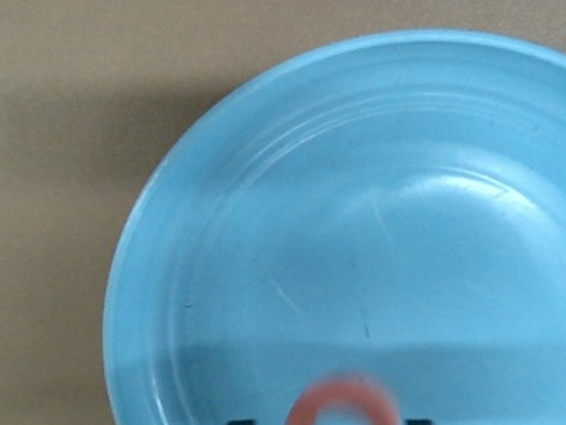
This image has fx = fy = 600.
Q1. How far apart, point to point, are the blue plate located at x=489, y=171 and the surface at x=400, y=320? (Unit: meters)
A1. About 0.056 m, straight-line.

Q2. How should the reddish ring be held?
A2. Grip it gently by its outer sides and keep it steady until it is released.

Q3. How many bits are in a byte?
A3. Eight bits

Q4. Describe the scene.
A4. A large, shallow blue plate with a few scuffs sits on a plain brown surface. A blurry pinkish-red ring-shaped object is close to the camera at the bottom edge, with small dark shapes on either side that look like gripper tips.

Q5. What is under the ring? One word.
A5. Plate

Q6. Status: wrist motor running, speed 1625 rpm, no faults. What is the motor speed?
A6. 1625 rpm

